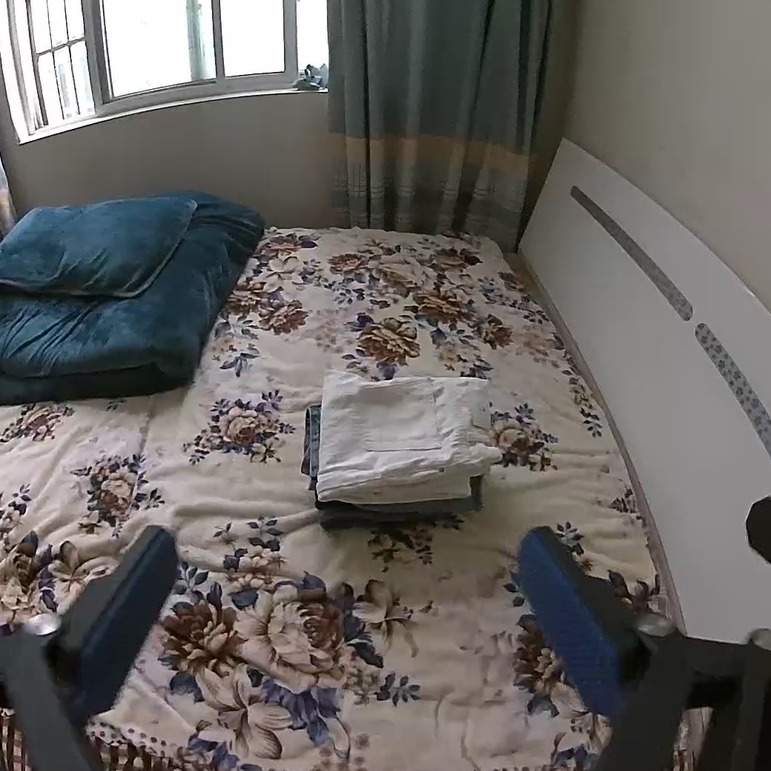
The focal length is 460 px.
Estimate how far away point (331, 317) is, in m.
1.133
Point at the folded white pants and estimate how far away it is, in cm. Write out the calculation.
Position in the image: (405, 435)
Edges: (319, 437), (491, 445)
Size in the image = √((491 − 319)² + (445 − 437)²) = 172 px
Real size ≈ 26.2 cm
Distance = focal length × real size ÷ size in the image = 460 × 26.2 ÷ 172 = 70.1 cm
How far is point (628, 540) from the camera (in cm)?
68.4
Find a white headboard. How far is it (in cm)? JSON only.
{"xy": [676, 357], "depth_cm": 70.3}
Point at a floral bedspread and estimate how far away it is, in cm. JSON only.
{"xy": [268, 624], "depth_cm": 61.7}
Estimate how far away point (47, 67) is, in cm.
137.2
